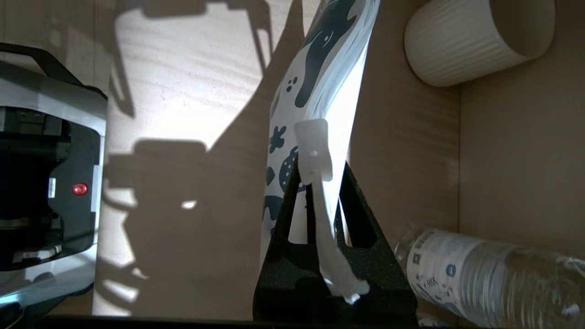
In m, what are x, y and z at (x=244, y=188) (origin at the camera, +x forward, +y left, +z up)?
(0.246, 0.041, -0.019)

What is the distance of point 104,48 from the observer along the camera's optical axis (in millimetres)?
928

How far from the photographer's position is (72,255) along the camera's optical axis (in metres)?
0.685

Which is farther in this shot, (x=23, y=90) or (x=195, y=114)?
(x=23, y=90)

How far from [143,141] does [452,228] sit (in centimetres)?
31.3

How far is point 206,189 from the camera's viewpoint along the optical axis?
0.235m

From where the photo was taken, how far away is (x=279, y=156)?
5.44 inches

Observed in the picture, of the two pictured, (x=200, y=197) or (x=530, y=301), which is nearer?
(x=530, y=301)

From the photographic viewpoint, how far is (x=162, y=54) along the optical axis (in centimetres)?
23.5

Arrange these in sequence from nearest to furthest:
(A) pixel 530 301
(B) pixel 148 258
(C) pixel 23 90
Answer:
(A) pixel 530 301 < (B) pixel 148 258 < (C) pixel 23 90

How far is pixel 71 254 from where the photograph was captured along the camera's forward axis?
0.683 meters

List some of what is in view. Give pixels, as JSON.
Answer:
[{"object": "bag", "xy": [319, 68]}]

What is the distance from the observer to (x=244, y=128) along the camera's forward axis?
0.252 meters

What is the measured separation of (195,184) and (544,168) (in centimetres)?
28.8

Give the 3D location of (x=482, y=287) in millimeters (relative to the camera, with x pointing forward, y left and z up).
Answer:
(190, -123, -80)

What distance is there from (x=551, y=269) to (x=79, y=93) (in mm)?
854

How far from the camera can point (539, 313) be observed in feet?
0.523

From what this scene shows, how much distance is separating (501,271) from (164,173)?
0.802 feet
